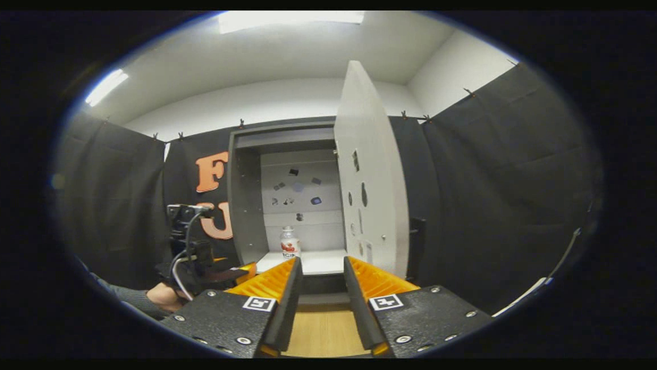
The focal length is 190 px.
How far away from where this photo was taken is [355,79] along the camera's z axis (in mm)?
242

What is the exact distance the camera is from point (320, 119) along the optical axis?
1223 millimetres

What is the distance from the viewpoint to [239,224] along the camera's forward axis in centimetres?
59.8

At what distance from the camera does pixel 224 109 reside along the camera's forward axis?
164.6 cm

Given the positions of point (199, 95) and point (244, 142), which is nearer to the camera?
point (244, 142)

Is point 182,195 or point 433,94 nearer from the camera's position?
point 182,195

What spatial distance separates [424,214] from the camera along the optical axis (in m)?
1.12

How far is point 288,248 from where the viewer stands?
0.65m

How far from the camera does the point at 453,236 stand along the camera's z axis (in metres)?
1.01

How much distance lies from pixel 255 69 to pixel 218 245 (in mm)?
2013

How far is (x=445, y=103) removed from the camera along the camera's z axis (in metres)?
1.43

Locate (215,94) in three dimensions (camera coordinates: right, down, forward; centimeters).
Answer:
(-138.1, -130.5, 165.2)

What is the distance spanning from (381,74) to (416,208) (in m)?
1.90

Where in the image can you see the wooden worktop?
(324,332)

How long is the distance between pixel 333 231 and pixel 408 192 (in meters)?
0.61

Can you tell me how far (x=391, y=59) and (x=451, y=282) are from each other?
250.2cm

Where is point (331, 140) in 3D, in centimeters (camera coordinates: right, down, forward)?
(1.4, -20.0, 70.0)
